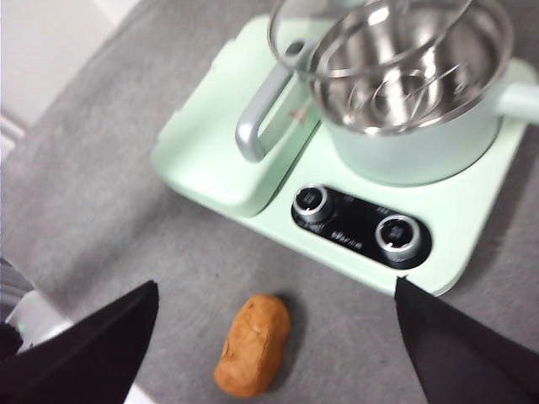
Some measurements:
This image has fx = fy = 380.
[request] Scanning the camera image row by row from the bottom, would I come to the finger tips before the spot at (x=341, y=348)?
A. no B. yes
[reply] A
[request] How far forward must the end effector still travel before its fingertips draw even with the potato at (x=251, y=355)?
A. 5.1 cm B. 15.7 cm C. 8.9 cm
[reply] B
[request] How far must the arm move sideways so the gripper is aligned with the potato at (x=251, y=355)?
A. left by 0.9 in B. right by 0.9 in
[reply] A
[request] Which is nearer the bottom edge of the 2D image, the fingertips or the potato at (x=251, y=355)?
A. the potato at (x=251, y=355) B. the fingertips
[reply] A
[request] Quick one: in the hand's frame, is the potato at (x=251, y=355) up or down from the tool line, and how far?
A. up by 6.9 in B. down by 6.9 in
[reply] B
